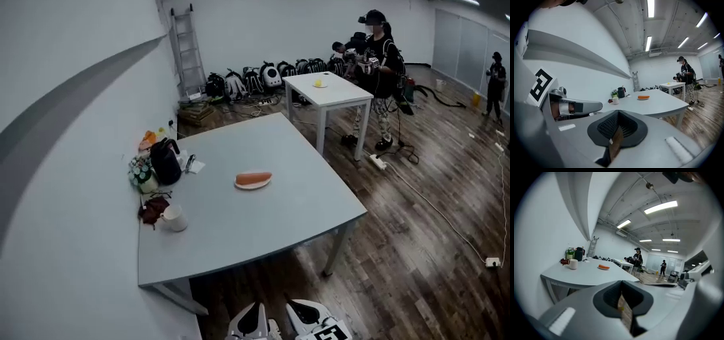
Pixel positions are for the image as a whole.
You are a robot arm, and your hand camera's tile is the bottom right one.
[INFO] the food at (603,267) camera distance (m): 0.68
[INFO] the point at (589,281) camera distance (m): 0.33
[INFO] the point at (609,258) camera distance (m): 4.00
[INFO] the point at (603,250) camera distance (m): 3.87
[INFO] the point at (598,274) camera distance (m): 0.48
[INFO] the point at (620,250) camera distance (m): 4.63
